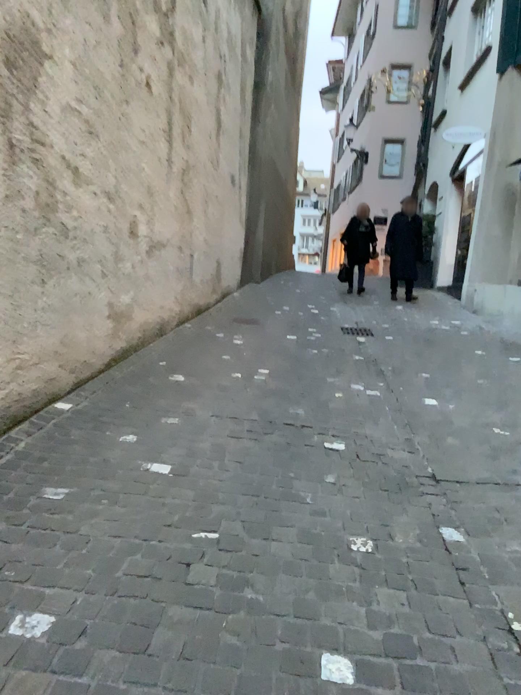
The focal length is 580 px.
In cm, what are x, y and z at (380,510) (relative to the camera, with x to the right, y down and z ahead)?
(53, 76, 256)

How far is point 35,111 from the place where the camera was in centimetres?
292

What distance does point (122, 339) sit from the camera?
14.4 ft

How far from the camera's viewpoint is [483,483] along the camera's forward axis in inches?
115

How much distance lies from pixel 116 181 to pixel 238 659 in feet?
10.7

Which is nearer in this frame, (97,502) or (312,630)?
(312,630)

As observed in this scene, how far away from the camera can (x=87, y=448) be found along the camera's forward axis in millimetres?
2891

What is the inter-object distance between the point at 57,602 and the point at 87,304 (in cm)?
225

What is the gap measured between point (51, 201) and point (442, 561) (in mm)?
2603

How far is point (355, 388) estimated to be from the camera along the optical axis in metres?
4.42

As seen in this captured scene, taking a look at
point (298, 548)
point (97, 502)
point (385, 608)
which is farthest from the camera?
point (97, 502)

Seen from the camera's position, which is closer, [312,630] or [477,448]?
[312,630]

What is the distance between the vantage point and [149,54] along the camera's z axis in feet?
15.3

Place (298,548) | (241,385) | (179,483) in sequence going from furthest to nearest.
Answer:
(241,385), (179,483), (298,548)

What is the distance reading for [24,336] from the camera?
2975 millimetres

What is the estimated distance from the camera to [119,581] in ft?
6.21

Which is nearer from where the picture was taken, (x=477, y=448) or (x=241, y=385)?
(x=477, y=448)

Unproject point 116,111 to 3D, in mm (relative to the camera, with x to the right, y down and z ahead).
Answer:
(-988, -1580, 3998)

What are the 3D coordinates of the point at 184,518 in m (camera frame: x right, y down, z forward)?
(-0.30, 0.72, 2.32)

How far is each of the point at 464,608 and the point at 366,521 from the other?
1.88 feet

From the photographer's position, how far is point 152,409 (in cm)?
350

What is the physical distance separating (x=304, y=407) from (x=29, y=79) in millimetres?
2452

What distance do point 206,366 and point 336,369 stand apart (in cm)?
113
